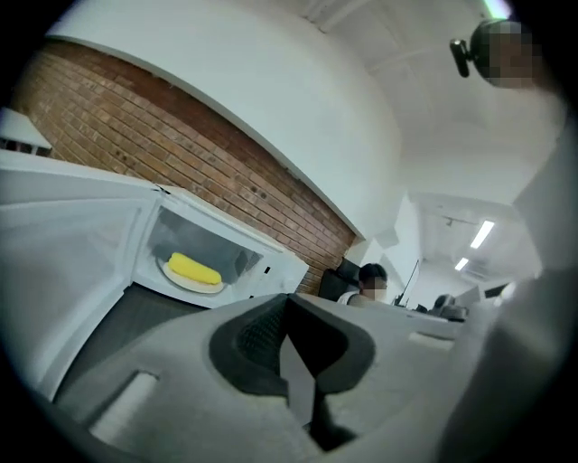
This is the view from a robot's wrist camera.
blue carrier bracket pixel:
not in view
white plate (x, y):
<183, 283>
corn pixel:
<194, 269>
